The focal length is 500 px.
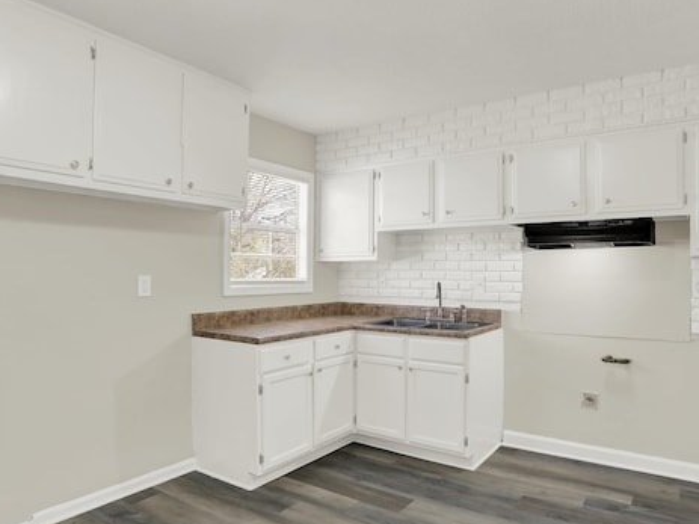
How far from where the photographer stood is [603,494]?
2.81 m

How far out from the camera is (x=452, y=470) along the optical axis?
3296 millimetres

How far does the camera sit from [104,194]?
2.83 metres

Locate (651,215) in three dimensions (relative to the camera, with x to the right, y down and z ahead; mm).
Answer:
(1825, -283, 2894)

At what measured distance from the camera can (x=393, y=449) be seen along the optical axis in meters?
3.68

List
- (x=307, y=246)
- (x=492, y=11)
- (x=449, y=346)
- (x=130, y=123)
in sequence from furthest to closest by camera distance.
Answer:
(x=307, y=246) > (x=449, y=346) > (x=130, y=123) > (x=492, y=11)

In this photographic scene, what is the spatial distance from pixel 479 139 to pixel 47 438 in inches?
128

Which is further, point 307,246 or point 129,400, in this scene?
point 307,246

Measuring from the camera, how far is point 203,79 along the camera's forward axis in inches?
125

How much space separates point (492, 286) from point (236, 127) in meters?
2.15

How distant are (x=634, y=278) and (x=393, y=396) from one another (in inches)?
72.3

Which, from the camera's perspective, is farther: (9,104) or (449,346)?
(449,346)

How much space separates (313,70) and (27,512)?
2.86m

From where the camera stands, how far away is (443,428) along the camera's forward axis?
3341 mm

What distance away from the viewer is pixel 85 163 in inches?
104

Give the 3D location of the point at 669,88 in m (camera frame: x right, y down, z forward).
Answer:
(1.94, -1.05, 2.92)

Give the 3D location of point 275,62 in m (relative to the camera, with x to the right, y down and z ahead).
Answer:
(-0.43, -1.17, 3.07)

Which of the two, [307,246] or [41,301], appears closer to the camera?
[41,301]

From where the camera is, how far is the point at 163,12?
255 cm

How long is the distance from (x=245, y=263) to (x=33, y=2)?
2002 millimetres

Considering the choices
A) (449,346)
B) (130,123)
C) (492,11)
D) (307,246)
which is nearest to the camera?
(492,11)

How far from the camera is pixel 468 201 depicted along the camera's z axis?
361 centimetres

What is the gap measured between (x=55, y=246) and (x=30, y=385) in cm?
73
